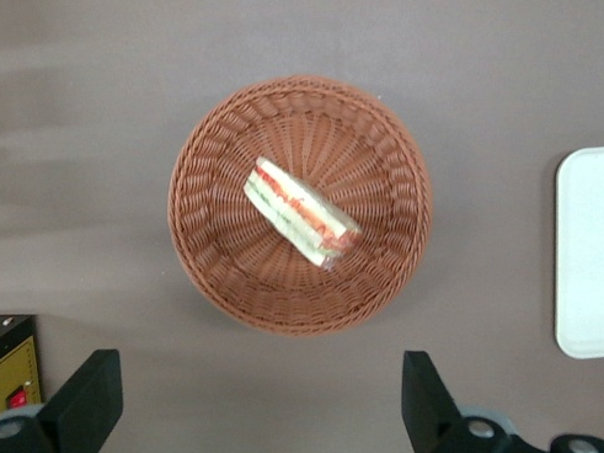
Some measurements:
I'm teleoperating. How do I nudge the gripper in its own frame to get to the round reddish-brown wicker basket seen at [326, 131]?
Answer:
4.4 cm to the right / 7.1 cm up / 41.0 cm forward.
